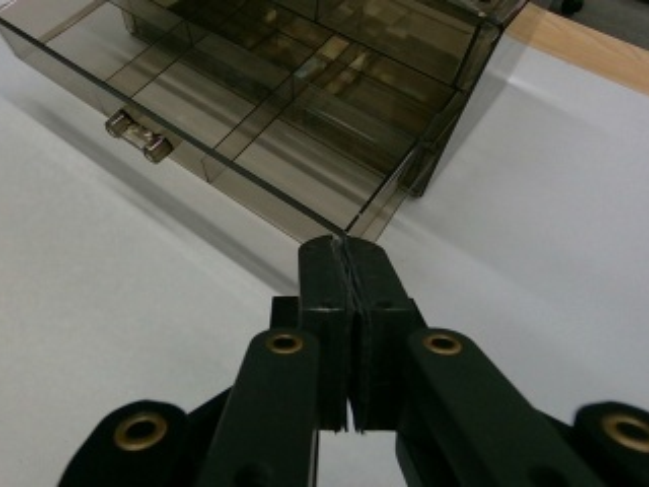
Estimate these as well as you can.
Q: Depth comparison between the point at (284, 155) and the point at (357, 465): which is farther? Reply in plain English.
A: That would be the point at (284, 155).
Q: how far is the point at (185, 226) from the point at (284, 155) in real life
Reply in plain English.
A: That's roughly 7.2 cm.
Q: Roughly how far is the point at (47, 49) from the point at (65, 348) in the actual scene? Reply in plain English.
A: Around 14.1 cm, point to point.
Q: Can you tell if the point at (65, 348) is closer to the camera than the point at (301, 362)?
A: nope
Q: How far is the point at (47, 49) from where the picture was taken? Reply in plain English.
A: 20.3 cm or so.
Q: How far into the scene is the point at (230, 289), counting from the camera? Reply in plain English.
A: Looks like 21.0 cm.
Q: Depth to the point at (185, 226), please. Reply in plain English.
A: About 22.5 cm from the camera.
